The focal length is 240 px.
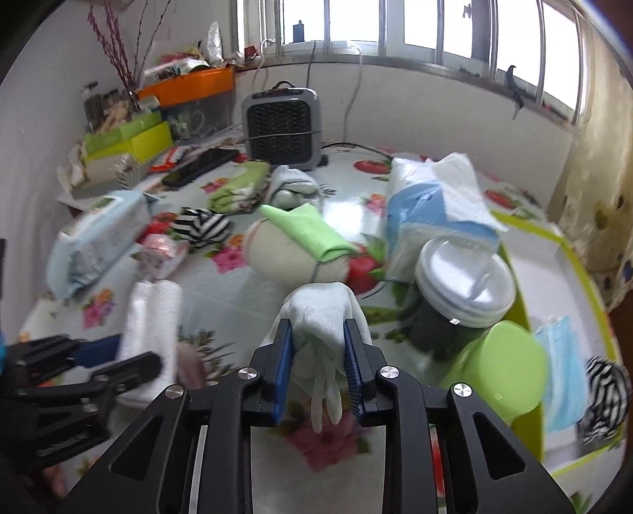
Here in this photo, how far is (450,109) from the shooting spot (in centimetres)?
42.3

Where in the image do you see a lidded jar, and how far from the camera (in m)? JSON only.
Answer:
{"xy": [465, 284], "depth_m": 0.119}

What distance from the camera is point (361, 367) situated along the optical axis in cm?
8.0

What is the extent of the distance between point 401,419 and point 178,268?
0.228m

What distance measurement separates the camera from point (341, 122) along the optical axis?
1.823 feet

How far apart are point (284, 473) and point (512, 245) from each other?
32.8 centimetres

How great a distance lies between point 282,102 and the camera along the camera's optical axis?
0.923 feet

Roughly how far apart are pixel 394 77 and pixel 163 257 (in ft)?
1.951

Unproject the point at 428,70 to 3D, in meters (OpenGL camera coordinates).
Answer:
(0.265, 0.454, -0.381)

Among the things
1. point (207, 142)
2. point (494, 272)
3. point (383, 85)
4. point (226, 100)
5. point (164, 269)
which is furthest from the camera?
point (226, 100)

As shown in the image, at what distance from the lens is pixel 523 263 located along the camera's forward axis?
0.209 metres

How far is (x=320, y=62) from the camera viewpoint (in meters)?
0.461

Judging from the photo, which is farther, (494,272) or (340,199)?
(340,199)

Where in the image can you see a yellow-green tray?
(554, 253)

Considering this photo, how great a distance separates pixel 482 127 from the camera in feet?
1.352

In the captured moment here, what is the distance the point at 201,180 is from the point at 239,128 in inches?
15.74

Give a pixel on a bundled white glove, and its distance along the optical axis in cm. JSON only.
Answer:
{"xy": [323, 316], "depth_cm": 11.4}

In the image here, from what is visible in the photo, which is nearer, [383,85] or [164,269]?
[164,269]

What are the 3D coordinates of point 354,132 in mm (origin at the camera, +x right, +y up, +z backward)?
(103, 346, -562)

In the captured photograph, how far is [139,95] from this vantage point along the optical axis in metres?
0.446
